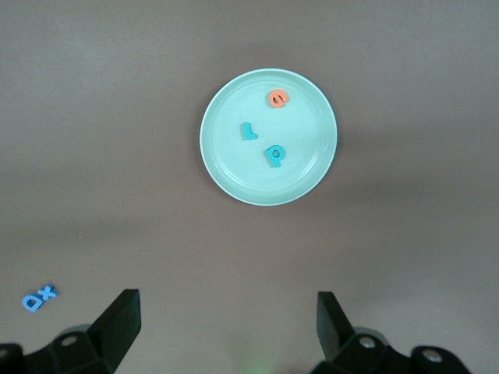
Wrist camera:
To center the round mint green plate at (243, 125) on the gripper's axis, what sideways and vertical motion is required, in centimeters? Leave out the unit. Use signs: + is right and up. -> [0.2, 11.9]
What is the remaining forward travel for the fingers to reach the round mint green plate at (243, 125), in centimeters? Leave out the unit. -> 29.2
